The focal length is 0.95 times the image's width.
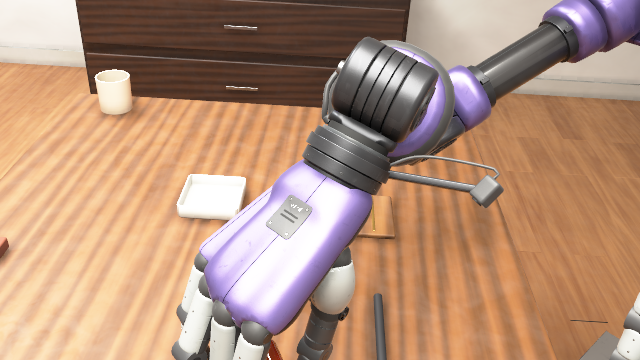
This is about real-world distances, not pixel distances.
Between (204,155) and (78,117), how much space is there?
0.408 meters

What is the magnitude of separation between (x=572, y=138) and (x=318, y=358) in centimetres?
298.3

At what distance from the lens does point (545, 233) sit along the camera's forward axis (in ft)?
8.324

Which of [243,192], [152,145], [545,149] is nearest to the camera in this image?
[243,192]

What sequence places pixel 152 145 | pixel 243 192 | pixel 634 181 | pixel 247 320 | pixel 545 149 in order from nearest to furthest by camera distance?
pixel 247 320 < pixel 243 192 < pixel 152 145 < pixel 634 181 < pixel 545 149

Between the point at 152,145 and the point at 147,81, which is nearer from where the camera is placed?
the point at 152,145

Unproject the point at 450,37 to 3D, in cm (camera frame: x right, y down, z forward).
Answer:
(77.1, -84.2, 361.3)

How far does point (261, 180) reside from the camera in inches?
56.47

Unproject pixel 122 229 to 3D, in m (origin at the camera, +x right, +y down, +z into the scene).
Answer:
(-0.404, 0.101, 1.250)

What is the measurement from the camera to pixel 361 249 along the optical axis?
123.3 centimetres

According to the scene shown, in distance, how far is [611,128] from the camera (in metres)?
3.412

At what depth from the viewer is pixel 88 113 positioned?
1.681 m

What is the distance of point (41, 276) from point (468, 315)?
0.778 metres

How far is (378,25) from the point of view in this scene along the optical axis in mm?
2915

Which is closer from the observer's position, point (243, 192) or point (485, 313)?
point (485, 313)

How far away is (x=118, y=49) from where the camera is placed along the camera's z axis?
304.2cm

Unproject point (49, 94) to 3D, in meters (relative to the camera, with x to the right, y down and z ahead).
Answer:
(-1.516, -0.479, 3.426)

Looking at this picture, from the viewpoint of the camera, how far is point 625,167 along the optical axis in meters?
3.044

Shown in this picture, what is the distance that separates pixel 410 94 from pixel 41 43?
3700 millimetres

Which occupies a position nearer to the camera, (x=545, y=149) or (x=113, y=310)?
(x=113, y=310)

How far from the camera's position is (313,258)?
1.840 feet

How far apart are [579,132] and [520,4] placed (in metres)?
0.806

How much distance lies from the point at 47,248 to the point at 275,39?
198.5 centimetres
